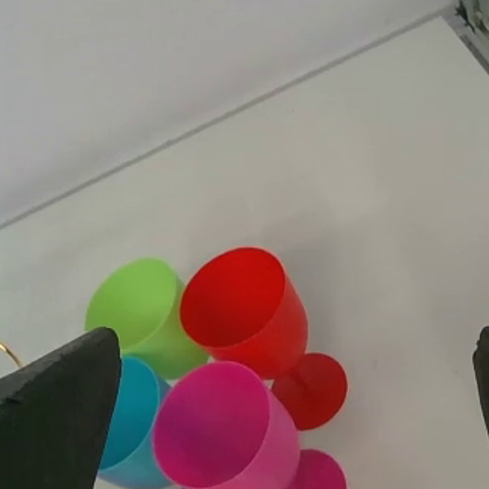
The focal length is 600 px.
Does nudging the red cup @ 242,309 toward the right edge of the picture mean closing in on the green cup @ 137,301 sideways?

no

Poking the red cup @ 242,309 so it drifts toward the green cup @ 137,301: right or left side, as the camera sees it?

right

